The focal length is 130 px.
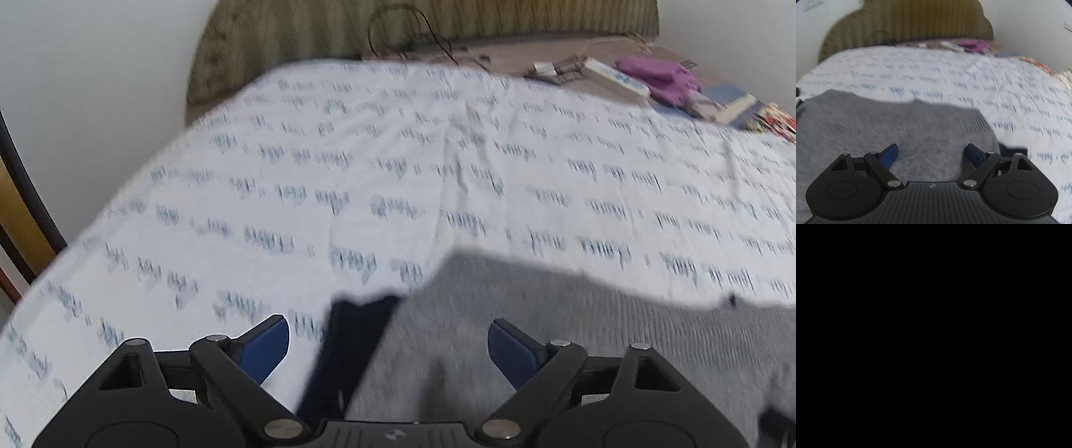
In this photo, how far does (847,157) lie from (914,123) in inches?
3.99

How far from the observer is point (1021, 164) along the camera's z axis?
0.074 m

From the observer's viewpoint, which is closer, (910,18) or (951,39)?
(910,18)

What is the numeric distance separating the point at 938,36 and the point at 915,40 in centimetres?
24.4

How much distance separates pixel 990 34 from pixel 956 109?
1.922 m

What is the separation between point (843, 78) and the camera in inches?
12.45

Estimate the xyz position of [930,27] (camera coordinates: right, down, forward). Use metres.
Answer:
(-0.015, -0.781, 0.954)

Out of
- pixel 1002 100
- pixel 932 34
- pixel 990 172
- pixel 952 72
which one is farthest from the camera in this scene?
pixel 932 34

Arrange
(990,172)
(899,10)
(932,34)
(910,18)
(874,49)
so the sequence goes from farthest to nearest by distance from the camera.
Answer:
1. (932,34)
2. (910,18)
3. (899,10)
4. (874,49)
5. (990,172)

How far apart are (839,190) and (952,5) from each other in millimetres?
1411

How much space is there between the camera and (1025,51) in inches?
49.74

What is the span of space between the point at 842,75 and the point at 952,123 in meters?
0.385

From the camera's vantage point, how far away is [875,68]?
35.7cm

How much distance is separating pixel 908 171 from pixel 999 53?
116.0 cm

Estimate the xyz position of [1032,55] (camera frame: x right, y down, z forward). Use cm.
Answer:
(134.8, -80.0, 120.4)

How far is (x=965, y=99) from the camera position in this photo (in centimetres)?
25.5

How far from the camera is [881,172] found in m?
0.065

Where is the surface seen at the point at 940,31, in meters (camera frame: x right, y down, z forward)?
(0.078, -0.794, 1.038)

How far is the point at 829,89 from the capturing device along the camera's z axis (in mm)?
275

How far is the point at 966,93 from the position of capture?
0.903 feet

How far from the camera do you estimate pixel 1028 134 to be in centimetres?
18.3

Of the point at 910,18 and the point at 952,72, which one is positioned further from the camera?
the point at 910,18

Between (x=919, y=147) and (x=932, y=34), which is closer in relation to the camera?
(x=919, y=147)
